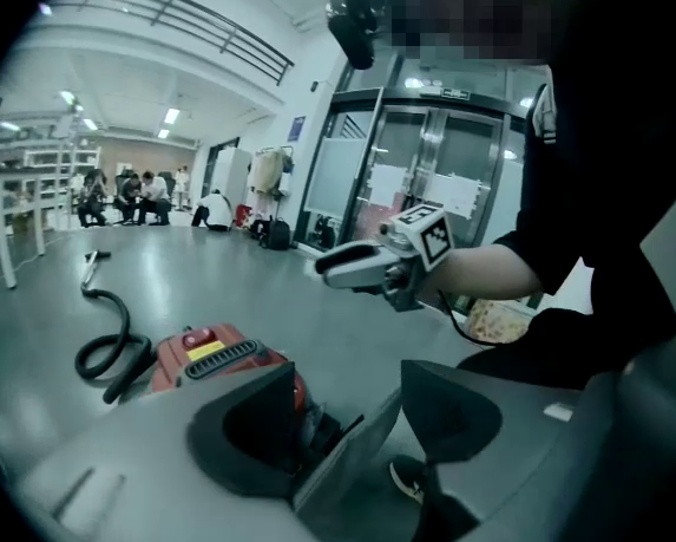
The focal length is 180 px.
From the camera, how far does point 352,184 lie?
7.527ft

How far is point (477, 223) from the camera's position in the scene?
1.528m

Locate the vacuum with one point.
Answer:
(214, 358)

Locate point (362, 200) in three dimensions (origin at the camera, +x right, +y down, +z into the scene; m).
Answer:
(0.317, -0.935, 2.240)

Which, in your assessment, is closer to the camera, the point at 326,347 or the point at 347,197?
the point at 326,347

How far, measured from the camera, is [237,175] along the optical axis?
284.0cm

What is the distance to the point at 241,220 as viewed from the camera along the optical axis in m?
2.773

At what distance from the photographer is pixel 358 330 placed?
3.720 ft

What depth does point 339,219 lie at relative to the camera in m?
2.477

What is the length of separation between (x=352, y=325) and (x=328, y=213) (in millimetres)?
1871

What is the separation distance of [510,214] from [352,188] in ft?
6.131

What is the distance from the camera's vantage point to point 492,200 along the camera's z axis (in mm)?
1397

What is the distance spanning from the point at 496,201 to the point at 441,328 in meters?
1.437

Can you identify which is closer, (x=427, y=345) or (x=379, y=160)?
(x=427, y=345)

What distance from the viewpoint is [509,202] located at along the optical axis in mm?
1309

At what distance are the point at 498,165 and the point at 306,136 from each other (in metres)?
2.502

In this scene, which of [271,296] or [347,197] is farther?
[347,197]

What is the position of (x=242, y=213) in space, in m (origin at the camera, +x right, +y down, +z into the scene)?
(-1.609, -0.976, 2.761)
